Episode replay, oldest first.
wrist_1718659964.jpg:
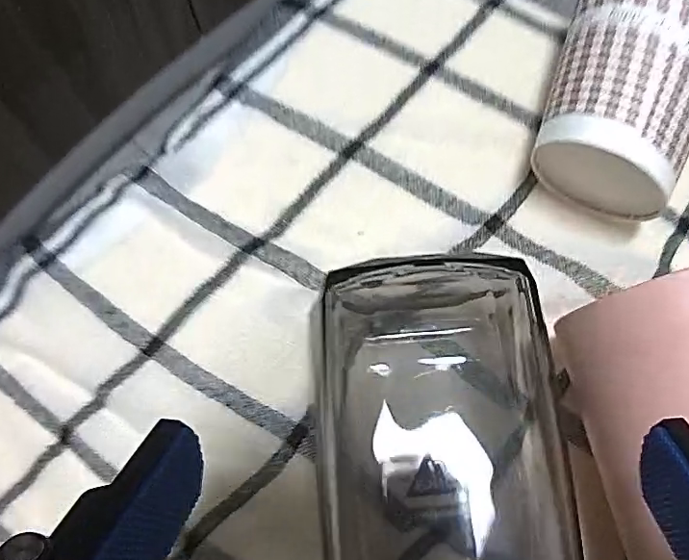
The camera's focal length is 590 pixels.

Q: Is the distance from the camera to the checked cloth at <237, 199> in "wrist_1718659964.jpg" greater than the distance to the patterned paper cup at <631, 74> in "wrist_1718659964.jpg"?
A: yes
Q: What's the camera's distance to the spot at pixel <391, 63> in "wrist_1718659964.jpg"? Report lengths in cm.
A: about 24.3 centimeters
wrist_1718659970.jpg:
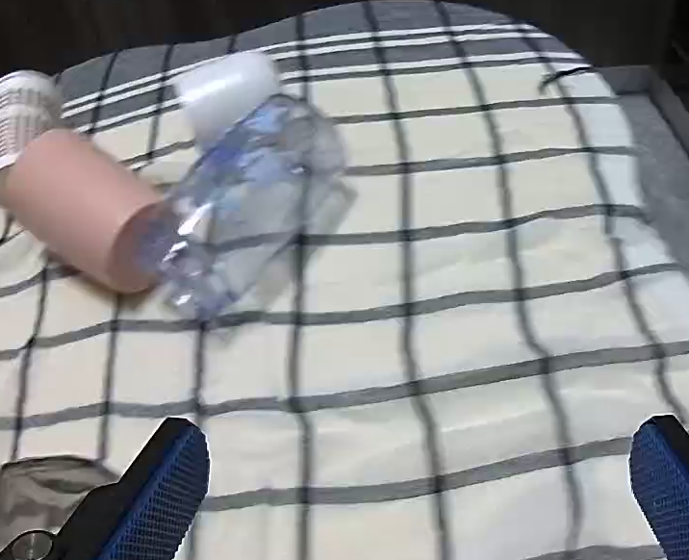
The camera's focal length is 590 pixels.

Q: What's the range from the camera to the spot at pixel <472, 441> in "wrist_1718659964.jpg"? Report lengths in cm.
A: about 18.8 centimeters
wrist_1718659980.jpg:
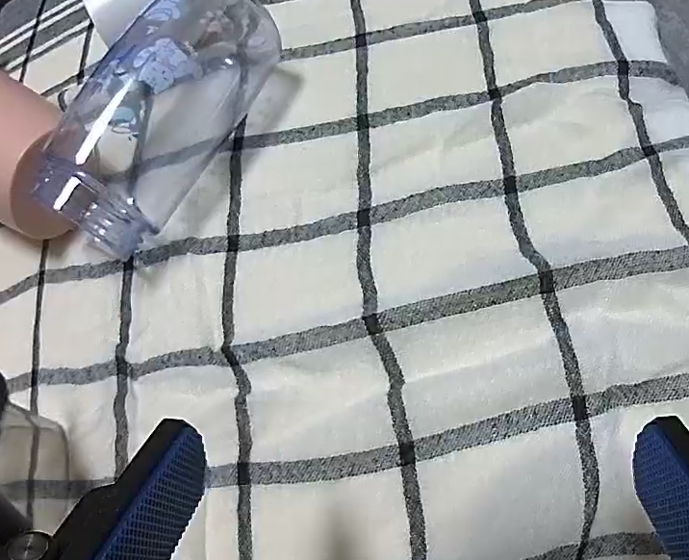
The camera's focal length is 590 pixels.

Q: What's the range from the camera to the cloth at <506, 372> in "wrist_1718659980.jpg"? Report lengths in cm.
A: about 19.7 centimeters
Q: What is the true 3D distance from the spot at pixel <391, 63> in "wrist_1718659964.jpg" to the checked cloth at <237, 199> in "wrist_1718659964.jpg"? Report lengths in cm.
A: about 8.9 centimeters
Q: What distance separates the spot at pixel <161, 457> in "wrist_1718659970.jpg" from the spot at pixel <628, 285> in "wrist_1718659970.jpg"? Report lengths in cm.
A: about 27.3 centimeters
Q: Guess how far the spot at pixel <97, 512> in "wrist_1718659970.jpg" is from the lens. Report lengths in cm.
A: about 8.4 centimeters
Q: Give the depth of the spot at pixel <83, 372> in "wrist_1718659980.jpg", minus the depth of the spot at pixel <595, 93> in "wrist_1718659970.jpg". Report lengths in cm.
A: -14.4 centimeters
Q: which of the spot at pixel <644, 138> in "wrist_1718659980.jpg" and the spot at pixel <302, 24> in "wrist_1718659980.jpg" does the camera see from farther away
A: the spot at pixel <302, 24> in "wrist_1718659980.jpg"
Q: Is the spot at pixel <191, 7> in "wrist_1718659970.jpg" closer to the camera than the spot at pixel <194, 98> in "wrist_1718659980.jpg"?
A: no
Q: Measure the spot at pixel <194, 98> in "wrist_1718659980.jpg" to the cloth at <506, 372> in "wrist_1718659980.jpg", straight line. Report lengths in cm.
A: about 16.2 centimeters
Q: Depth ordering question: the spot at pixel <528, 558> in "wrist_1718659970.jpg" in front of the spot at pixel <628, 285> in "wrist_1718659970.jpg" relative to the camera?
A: yes
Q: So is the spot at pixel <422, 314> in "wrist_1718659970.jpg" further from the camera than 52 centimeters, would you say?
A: no
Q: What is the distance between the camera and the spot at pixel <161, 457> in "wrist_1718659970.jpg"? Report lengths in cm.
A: about 9.9 centimeters
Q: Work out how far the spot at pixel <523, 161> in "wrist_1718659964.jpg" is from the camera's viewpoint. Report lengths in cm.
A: about 22.2 centimeters
